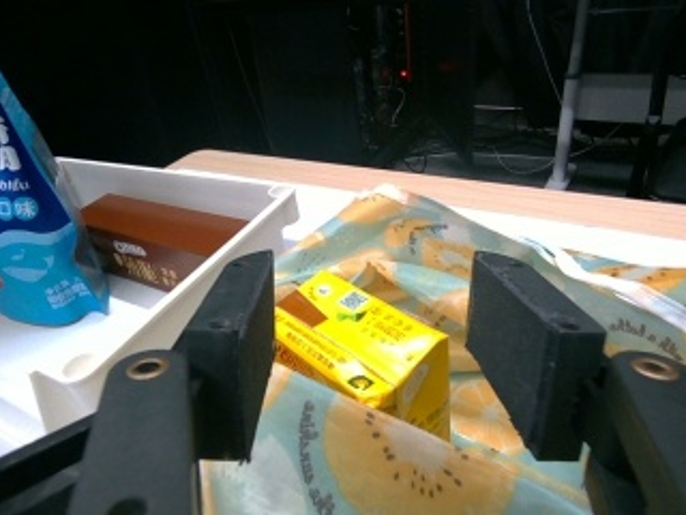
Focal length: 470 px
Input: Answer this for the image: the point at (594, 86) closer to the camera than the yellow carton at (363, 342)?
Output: no
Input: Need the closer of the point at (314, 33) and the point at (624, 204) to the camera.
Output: The nearer one is the point at (624, 204).
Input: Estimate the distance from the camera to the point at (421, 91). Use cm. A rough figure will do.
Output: The point at (421, 91) sits about 203 cm away.
